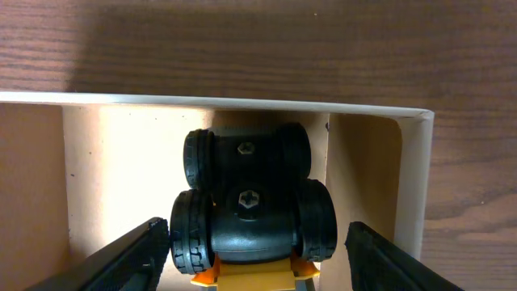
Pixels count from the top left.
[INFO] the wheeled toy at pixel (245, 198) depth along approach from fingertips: 0.4 inches.
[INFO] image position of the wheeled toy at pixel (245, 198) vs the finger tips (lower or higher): Higher.
